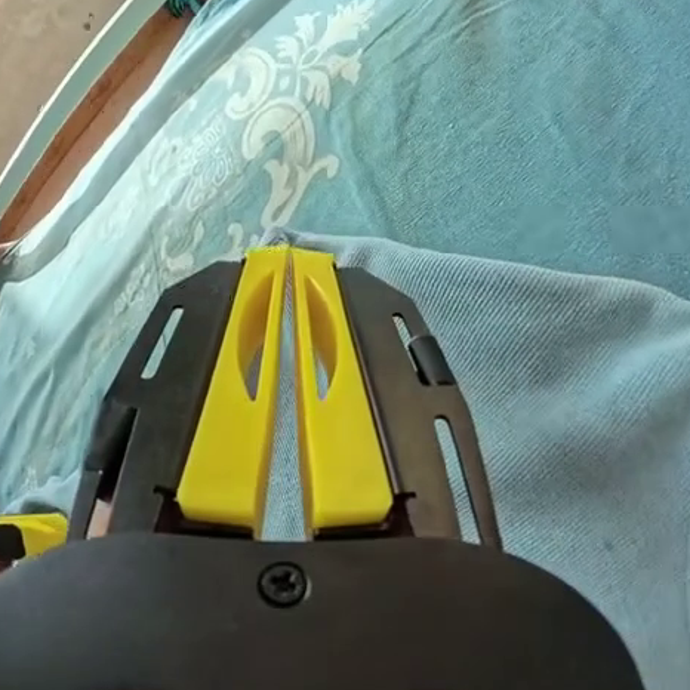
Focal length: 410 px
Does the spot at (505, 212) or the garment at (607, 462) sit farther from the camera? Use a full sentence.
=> Of the spot at (505, 212) and the garment at (607, 462), the one sitting further away is the spot at (505, 212).
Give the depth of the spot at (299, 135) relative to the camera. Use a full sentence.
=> The scene depth at the spot at (299, 135) is 27.2 cm.
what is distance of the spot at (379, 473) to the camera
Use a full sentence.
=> The distance between the lens and the spot at (379, 473) is 7.1 cm.
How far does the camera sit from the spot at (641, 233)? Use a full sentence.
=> From the viewpoint of this photo, the spot at (641, 233) is 15.1 cm away.
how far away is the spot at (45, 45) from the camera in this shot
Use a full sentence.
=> Looking through the camera, the spot at (45, 45) is about 162.8 cm away.
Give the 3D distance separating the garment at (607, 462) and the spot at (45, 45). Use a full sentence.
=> The real-world distance between the garment at (607, 462) and the spot at (45, 45) is approximately 302.3 cm.
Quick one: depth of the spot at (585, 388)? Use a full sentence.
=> Along the camera's viewing axis, the spot at (585, 388) is 16.0 cm out.
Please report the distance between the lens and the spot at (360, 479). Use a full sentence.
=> Measured from the camera, the spot at (360, 479) is 7.0 cm away.
